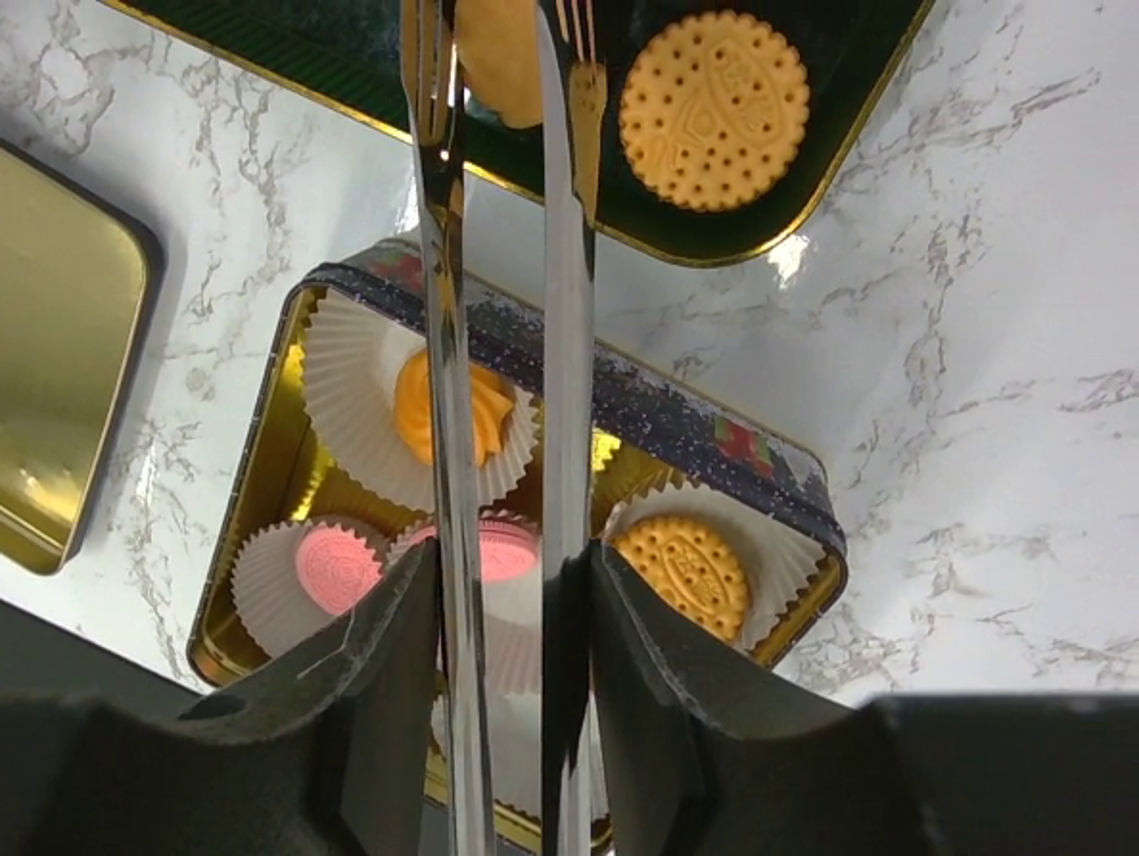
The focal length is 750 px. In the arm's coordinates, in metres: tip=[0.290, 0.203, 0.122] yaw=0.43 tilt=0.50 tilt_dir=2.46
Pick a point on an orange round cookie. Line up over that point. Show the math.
Orange round cookie: at (714, 100)
Spot straight below the gripper: (594, 390)
Error right in the picture: about 0.031 m
Error up in the picture: about 0.087 m
Picture right, in the arm's axes = (cos(yaw), sin(yaw)) = (cos(0.43), sin(0.43)) = (0.909, 0.417)
Picture up, in the arm's axes = (-sin(yaw), cos(yaw)) = (-0.417, 0.909)
Move = error right * picture right + error up * picture up = 0.031 * (0.909, 0.417) + 0.087 * (-0.417, 0.909) = (-0.008, 0.092) m
Target = tip + move = (0.290, 0.203) + (-0.008, 0.092) = (0.282, 0.295) m
Length of the move = sqrt((-0.008)^2 + 0.092^2) = 0.092 m
Lined up to begin with (within 0.02 m)? 0.092 >= 0.02, so no
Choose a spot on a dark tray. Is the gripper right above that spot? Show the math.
Dark tray: at (330, 48)
Spot straight below the gripper: (594, 390)
Error right in the picture: about -0.080 m
Error up in the picture: about 0.102 m
Picture right, in the arm's axes = (cos(yaw), sin(yaw)) = (cos(0.43), sin(0.43)) = (0.909, 0.417)
Picture up, in the arm's axes = (-sin(yaw), cos(yaw)) = (-0.417, 0.909)
Move = error right * picture right + error up * picture up = -0.080 * (0.909, 0.417) + 0.102 * (-0.417, 0.909) = (-0.115, 0.059) m
Target = tip + move = (0.290, 0.203) + (-0.115, 0.059) = (0.175, 0.262) m
Length of the move = sqrt((-0.115)^2 + 0.059^2) = 0.129 m
Lined up (within 0.02 m)? 0.129 >= 0.02, so no
